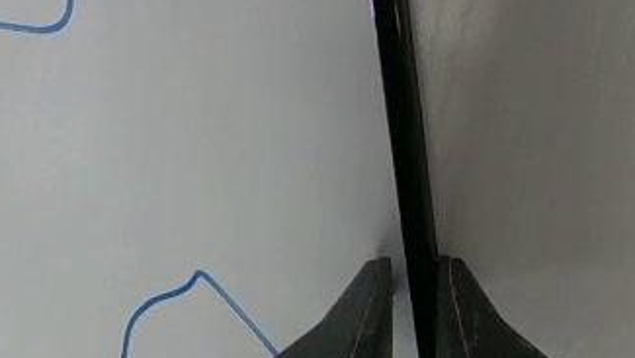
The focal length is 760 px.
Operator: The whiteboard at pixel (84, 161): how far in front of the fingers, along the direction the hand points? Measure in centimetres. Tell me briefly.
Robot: The whiteboard at pixel (84, 161): 3 cm.
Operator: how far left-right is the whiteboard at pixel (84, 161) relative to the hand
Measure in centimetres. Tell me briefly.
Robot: 7 cm to the left, more or less.
